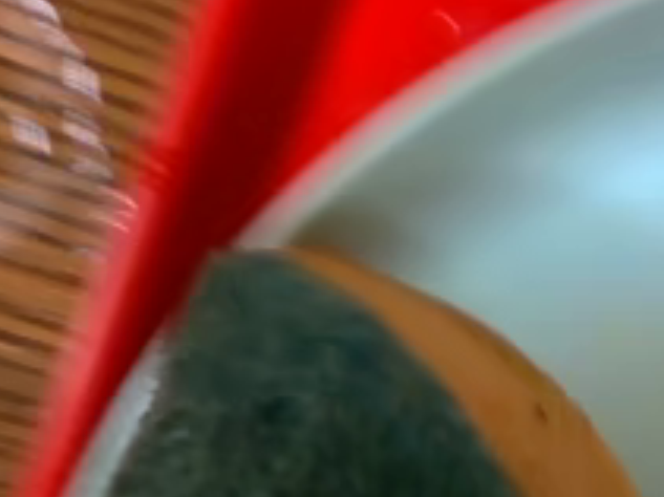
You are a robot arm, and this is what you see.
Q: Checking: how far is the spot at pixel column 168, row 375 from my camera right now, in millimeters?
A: Depth: 95 mm.
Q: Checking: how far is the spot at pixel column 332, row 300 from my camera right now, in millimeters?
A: Depth: 101 mm.
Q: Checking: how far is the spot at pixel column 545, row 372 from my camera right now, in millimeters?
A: Depth: 114 mm.
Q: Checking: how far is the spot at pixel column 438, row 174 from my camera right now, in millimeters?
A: Depth: 115 mm.
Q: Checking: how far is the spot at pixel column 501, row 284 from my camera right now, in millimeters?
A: Depth: 115 mm.
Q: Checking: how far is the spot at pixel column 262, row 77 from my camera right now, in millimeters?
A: Depth: 110 mm.
